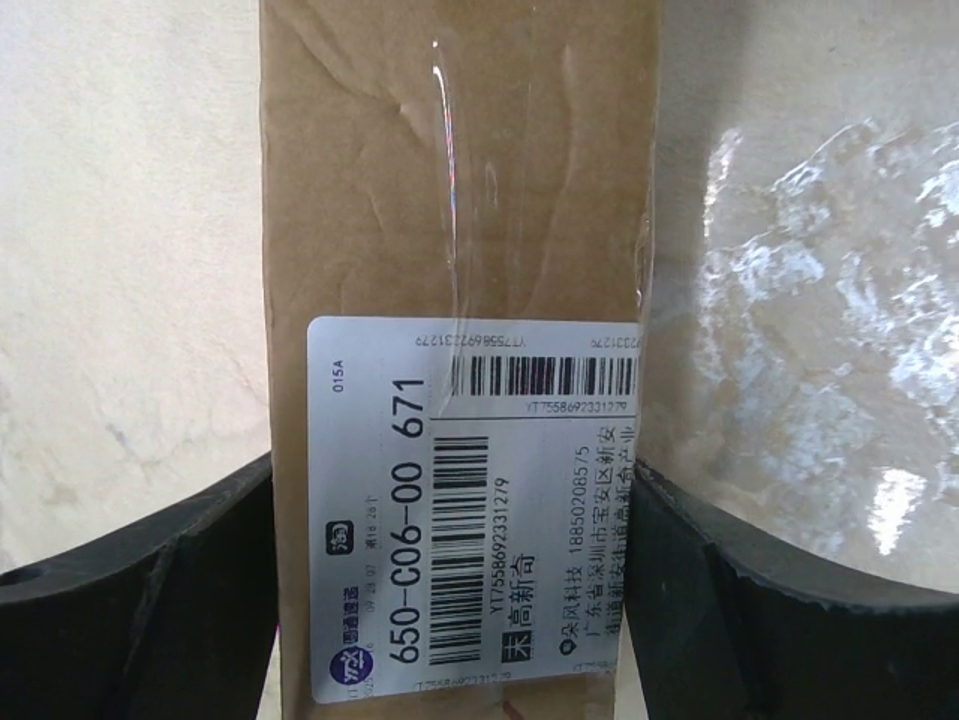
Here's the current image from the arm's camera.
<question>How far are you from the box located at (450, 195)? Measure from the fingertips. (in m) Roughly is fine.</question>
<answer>0.07 m</answer>
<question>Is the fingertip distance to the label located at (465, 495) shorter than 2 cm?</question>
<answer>No</answer>
